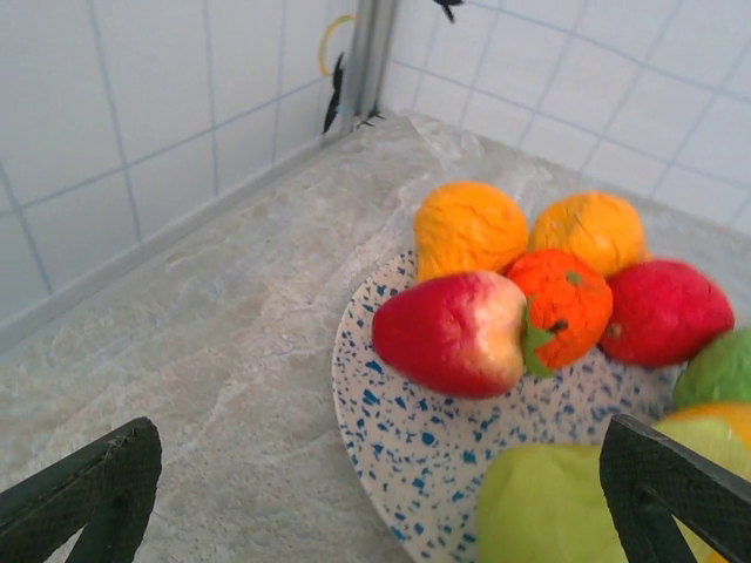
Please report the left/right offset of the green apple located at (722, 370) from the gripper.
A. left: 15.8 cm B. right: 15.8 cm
B
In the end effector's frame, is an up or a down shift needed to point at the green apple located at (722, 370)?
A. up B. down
B
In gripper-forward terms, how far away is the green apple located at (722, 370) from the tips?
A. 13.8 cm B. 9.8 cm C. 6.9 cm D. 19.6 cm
B
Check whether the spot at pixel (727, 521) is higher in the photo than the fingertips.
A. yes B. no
B
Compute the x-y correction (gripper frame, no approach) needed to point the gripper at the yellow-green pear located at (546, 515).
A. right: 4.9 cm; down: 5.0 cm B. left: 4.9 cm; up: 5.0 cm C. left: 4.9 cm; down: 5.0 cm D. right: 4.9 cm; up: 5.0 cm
A
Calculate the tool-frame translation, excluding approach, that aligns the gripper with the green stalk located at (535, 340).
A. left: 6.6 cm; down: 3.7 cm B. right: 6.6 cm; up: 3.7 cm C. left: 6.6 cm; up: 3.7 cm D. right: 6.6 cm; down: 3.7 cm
D
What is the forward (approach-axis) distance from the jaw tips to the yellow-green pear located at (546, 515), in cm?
1.9 cm
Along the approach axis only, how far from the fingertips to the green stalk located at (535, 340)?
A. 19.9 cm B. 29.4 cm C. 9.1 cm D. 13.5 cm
C
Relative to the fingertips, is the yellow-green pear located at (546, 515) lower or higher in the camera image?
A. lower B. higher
A
